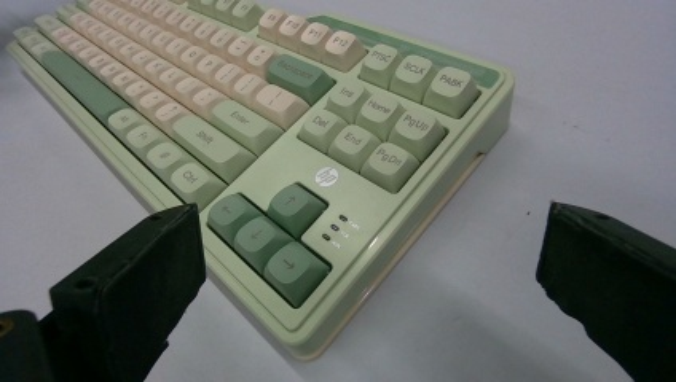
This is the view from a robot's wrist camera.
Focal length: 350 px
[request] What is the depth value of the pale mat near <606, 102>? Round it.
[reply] Depth: 0.18 m.
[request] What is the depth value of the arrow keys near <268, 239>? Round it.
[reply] Depth: 0.13 m.
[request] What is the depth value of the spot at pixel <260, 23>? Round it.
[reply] Depth: 0.21 m.
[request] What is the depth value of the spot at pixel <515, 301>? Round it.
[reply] Depth: 0.13 m.
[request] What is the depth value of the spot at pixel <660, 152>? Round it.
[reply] Depth: 0.16 m.
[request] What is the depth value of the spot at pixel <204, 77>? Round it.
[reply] Depth: 0.20 m.
